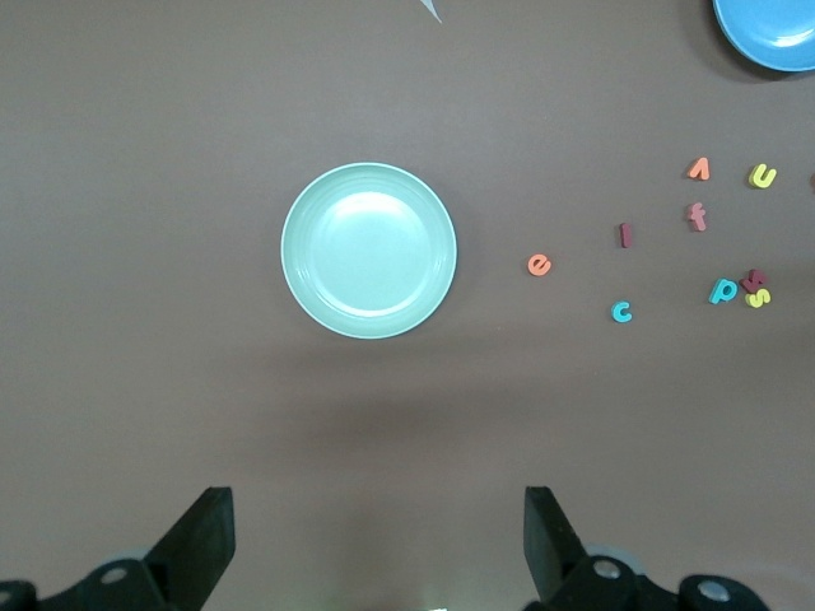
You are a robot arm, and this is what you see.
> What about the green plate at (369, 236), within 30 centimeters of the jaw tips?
no
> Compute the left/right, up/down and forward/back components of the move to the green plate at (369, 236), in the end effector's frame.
left by 3.8 centimeters / up by 11.3 centimeters / forward by 41.6 centimeters
